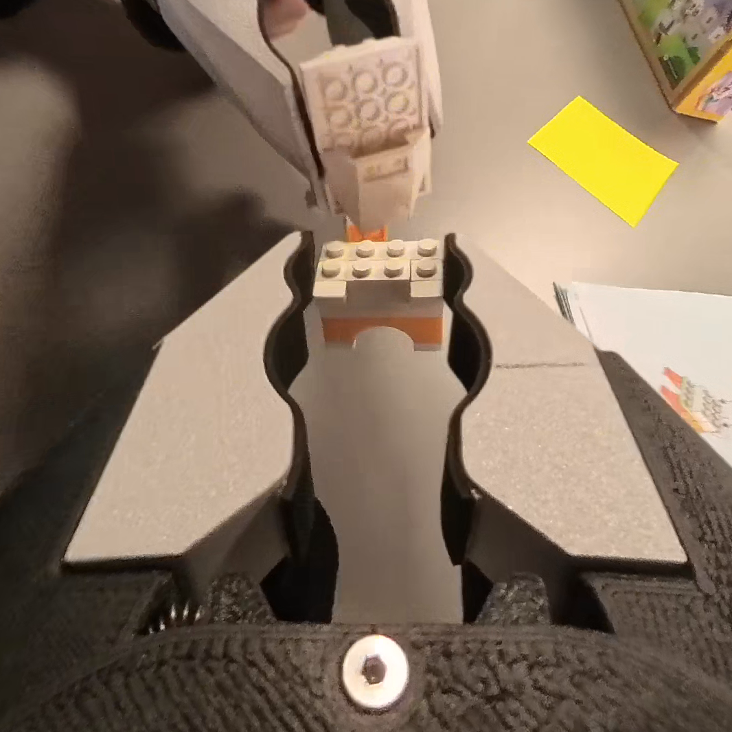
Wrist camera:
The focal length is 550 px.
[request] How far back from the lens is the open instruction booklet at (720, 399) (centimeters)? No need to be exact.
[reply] 25
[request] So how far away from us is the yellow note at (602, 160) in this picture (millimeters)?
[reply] 315
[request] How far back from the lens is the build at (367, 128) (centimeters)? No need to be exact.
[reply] 14
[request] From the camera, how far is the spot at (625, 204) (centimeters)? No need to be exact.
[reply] 30
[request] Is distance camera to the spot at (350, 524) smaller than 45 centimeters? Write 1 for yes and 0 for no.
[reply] 1
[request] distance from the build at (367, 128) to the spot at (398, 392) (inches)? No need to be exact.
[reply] 4
